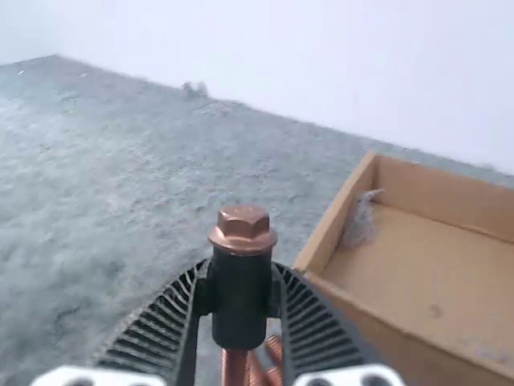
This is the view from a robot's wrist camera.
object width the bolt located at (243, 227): 2 centimetres.
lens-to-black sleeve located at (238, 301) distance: 12 centimetres.
